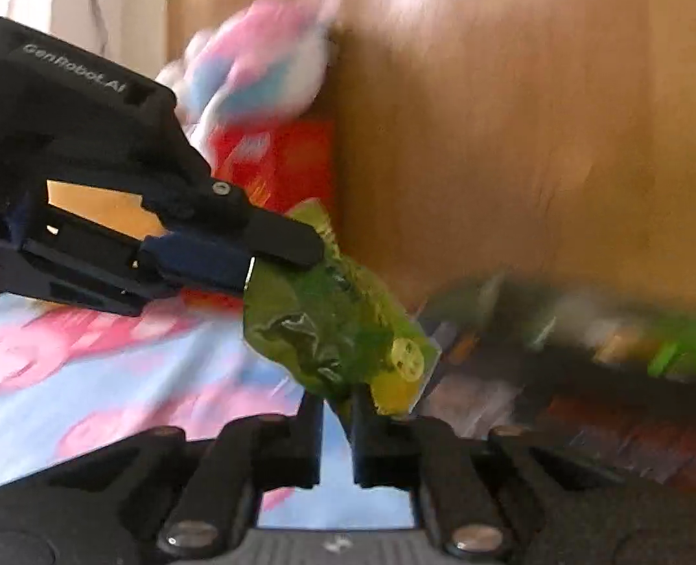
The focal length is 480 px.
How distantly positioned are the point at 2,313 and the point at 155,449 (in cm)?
54.0

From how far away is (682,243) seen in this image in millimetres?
338

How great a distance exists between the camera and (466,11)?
394 mm

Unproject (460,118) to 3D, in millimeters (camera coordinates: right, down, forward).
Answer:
(106, -154, 428)

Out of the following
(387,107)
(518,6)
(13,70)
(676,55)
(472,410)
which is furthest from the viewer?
(387,107)

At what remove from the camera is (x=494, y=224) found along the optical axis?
0.436 meters

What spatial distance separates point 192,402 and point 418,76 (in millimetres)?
358

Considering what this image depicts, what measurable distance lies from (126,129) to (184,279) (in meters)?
0.082

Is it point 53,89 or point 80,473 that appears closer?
point 80,473

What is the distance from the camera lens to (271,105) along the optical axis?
43.5 centimetres

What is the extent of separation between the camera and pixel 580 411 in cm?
20.1

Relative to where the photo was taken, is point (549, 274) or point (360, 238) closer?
point (549, 274)

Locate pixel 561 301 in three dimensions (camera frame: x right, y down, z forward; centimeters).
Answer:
(14.3, 1.2, 30.3)

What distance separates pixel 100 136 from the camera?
0.122 meters

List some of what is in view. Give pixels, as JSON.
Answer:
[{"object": "green snack packet", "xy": [341, 332]}]

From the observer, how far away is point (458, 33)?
40.6 centimetres

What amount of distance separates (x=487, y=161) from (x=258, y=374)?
10.80 inches

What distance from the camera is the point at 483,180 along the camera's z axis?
43.2 centimetres
